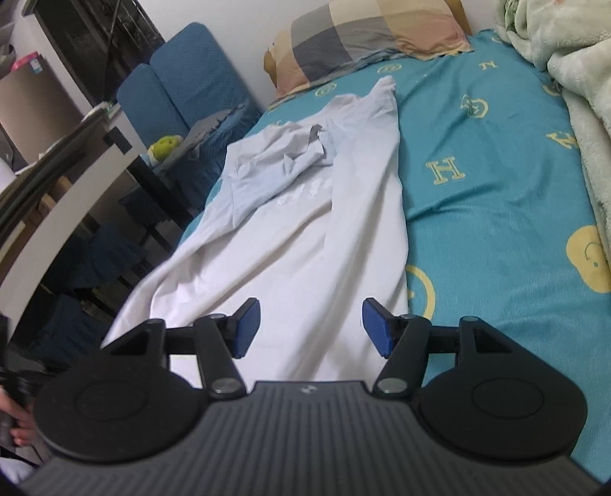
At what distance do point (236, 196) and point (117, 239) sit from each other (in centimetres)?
98.2

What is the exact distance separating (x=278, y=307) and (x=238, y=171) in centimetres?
29.8

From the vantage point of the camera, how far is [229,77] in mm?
1158

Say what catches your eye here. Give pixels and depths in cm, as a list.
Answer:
- checked pillow [366, 34]: 74.1 cm
- dark-legged table [95, 163]: 61.1 cm

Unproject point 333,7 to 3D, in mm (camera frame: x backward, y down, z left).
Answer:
(-776, -826, -82)

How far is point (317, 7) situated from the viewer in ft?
2.891

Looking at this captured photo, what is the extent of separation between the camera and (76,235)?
922 mm

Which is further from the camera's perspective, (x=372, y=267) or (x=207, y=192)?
(x=207, y=192)

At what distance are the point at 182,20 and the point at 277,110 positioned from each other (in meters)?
0.855

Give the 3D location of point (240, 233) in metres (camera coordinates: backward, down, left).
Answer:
(-0.385, -0.005, 0.097)

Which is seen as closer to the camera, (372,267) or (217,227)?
(372,267)

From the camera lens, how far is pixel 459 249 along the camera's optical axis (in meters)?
0.231

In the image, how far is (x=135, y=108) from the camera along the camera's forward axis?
122.7 cm

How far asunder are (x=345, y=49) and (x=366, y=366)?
2.996 feet

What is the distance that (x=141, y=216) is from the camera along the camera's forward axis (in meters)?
1.239

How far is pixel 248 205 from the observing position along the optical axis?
397mm

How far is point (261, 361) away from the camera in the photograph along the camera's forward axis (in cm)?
23.0

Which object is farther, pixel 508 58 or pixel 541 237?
pixel 508 58
